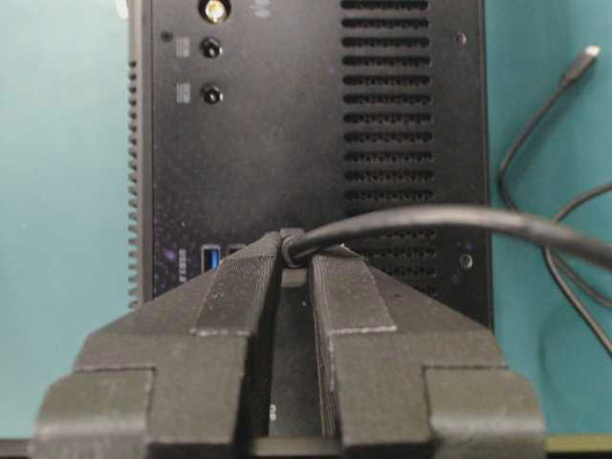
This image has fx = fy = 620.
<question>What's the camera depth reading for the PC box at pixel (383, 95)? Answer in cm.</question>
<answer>Approximately 20 cm.</answer>
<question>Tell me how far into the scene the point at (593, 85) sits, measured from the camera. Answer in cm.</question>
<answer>Approximately 38 cm.</answer>
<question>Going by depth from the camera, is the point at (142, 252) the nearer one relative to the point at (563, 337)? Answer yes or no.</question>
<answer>Yes.</answer>
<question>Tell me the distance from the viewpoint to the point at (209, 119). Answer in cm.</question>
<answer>Approximately 19 cm.</answer>
